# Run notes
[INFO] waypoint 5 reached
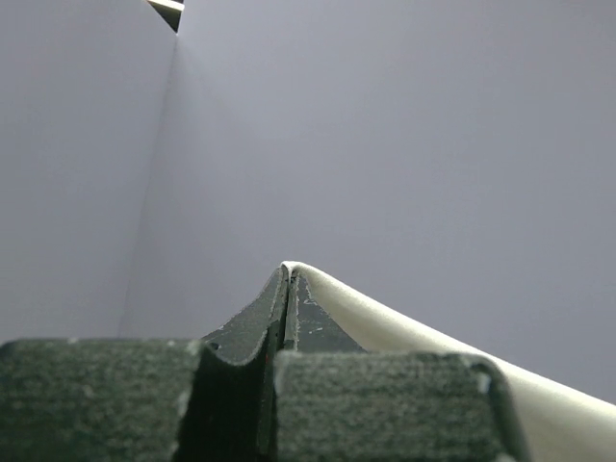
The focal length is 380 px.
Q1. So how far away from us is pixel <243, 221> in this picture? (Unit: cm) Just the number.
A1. 78.7

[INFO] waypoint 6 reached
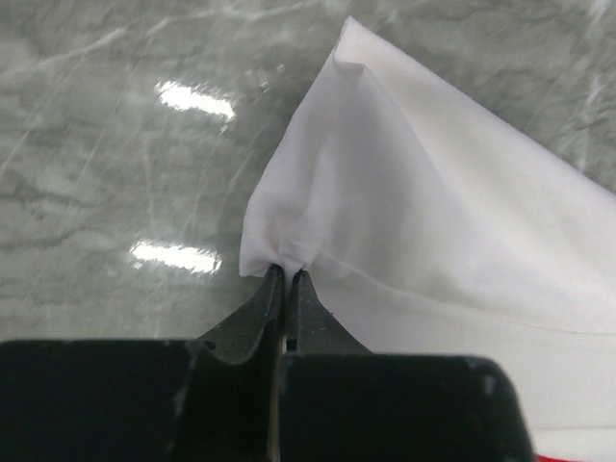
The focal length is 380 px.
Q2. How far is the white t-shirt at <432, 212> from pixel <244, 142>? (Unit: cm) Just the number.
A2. 7.6

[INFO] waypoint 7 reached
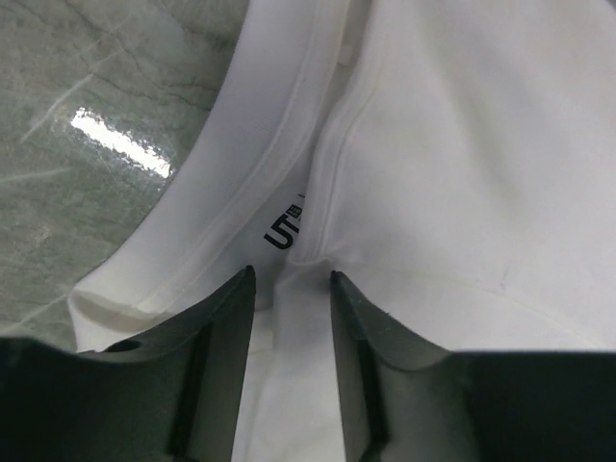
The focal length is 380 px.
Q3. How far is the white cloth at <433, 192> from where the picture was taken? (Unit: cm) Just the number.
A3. 14.3

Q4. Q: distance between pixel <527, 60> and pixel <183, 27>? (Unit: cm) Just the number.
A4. 11.3

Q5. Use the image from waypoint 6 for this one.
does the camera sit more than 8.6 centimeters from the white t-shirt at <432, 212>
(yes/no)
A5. Yes.

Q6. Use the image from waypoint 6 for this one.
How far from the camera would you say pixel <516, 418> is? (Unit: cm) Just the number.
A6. 3.0

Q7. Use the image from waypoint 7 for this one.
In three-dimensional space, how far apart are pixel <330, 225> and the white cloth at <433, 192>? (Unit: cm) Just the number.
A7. 4.1

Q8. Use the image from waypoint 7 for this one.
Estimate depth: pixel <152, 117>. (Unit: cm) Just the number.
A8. 11.9

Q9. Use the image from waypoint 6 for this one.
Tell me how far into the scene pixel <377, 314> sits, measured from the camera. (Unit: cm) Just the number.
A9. 15.8

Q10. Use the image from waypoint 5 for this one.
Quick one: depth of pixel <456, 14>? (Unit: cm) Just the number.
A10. 70.9

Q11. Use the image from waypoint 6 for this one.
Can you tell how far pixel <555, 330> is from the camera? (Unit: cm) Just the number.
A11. 16.6

